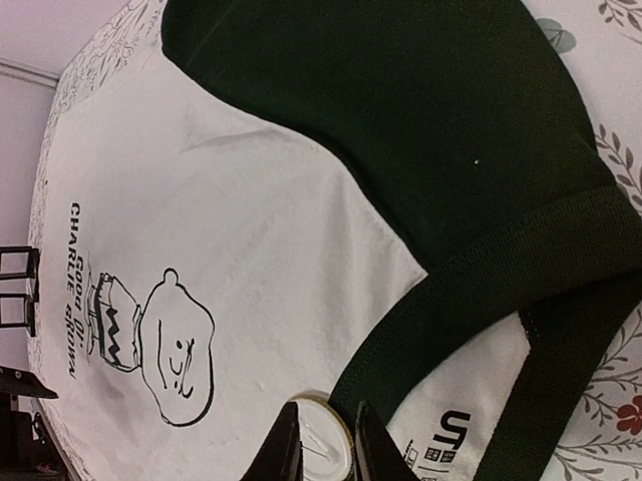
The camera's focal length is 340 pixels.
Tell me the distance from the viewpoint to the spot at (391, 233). 4.7 in
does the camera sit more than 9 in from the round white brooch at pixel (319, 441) no
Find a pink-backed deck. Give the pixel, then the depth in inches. can't see any pink-backed deck
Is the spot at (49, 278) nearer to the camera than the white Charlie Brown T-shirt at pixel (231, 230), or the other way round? the white Charlie Brown T-shirt at pixel (231, 230)
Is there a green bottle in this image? no
